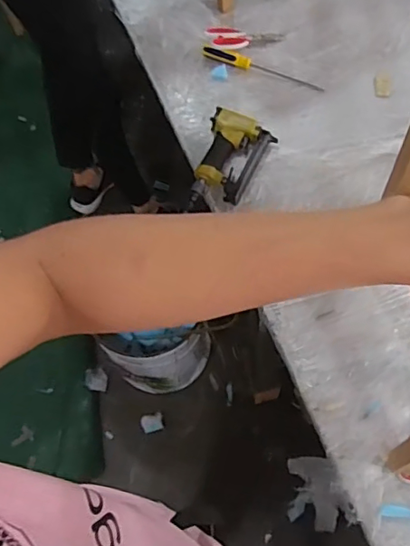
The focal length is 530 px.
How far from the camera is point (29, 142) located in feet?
6.60

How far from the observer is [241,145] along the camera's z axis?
1081 mm

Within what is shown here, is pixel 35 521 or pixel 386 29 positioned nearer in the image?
pixel 35 521

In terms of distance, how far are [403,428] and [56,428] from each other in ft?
3.25

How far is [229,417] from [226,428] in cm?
3.0

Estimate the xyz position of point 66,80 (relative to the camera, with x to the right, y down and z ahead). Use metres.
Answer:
(-0.347, -0.491, 1.434)

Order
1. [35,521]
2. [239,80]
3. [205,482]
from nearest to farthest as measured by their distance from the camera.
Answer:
1. [35,521]
2. [239,80]
3. [205,482]

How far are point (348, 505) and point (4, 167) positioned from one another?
5.594ft

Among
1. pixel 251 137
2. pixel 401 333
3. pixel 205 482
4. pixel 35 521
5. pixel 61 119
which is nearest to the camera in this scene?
pixel 35 521

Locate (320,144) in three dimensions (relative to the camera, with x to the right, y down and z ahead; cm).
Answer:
(24.4, -26.8, 109.1)

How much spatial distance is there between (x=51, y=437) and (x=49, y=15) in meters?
1.03

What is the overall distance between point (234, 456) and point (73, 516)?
1119mm

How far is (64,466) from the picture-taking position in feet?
4.52

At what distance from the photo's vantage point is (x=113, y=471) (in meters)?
1.38

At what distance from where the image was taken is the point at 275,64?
1210mm

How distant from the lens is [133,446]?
1.39m

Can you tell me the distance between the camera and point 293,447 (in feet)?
4.40

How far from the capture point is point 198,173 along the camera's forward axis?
41.93 inches

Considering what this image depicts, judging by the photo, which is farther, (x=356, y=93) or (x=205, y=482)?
(x=205, y=482)

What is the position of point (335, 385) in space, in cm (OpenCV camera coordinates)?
(21.8, 18.9, 85.4)

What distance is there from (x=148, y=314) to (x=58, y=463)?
3.969 feet

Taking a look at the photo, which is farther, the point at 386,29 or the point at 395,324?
the point at 386,29

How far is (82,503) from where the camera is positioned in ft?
1.09
